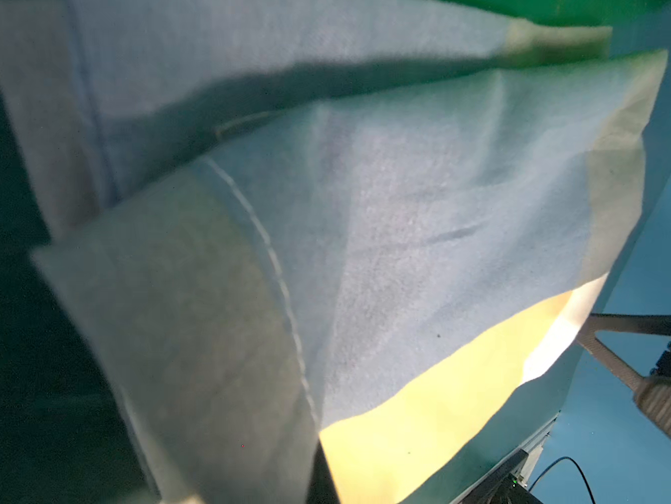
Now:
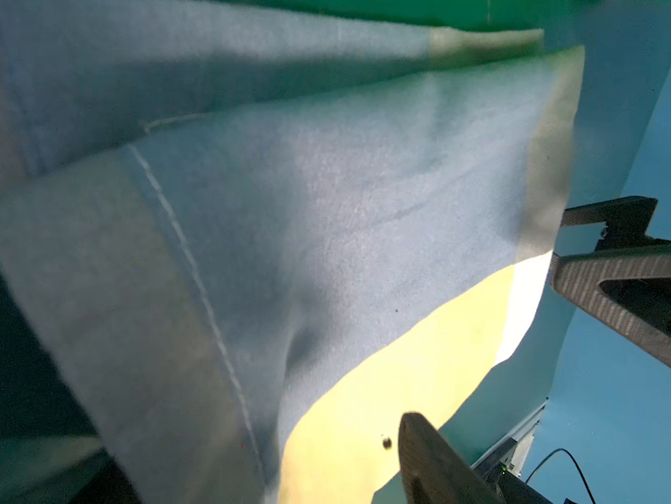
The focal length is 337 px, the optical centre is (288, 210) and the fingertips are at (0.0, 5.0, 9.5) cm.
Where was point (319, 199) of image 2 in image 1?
[370, 206]
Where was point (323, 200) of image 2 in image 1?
[374, 208]
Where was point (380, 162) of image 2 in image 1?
[442, 171]
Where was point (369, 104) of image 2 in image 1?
[444, 106]
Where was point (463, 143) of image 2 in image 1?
[530, 154]
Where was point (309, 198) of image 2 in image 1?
[360, 205]
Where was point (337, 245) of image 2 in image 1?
[387, 262]
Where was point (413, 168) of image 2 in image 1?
[473, 179]
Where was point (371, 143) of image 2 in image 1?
[436, 150]
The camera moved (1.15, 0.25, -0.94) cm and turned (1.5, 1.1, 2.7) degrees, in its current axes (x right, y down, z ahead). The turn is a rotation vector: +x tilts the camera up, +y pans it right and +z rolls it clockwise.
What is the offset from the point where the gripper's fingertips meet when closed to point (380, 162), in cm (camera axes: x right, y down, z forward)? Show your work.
Same point in image 1: (442, 171)
Lens distortion: small
With the camera's turn undone = (442, 171) rotated by (-1.5, -1.1, -2.7) degrees = (432, 173)
Parallax in x = 432 - 380 = 52 px
Pixels from centre = 432 - 288 = 144 px
Depth = (focal length × move right - pixels from centre × move ahead) / parallax = (337 × 1.15 - 144 × (-0.94)) / 52 = (387.55 - (-135.36)) / 52 = 522.91 / 52 = 10.1 cm
Right of the camera = (x - centre x) × depth / focal length = (380 - 288) × 10.1 / 337 = 2.8 cm
Down from the camera = (y - centre y) × depth / focal length = (162 - 210) × 10.1 / 337 = -1.4 cm
Offset = (right, down, depth) - fingertips = (2.8, -1.4, 10.1) - (0.0, 5.0, 9.5) = (2.8, -6.4, 0.6) cm
Would the fingertips close on that exact spot? no
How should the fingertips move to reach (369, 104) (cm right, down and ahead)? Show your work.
Same point in image 1: (444, 106)
Lens distortion: small
With the camera's turn undone = (444, 106) rotated by (-1.5, -1.1, -2.7) degrees = (430, 109)
Parallax in x = 430 - 369 = 61 px
Pixels from centre = 430 - 288 = 142 px
Depth = (focal length × move right - pixels from centre × move ahead) / parallax = (337 × 1.15 - 142 × (-0.94)) / 61 = (387.55 - (-133.48)) / 61 = 521.03 / 61 = 8.5 cm
Right of the camera ≈ 2.1 cm
Down from the camera ≈ -2.5 cm
Offset = (right, down, depth) - fingertips = (2.1, -2.5, 8.5) - (0.0, 5.0, 9.5) = (2.1, -7.5, -1.0) cm
Would the fingertips close on that exact spot? no
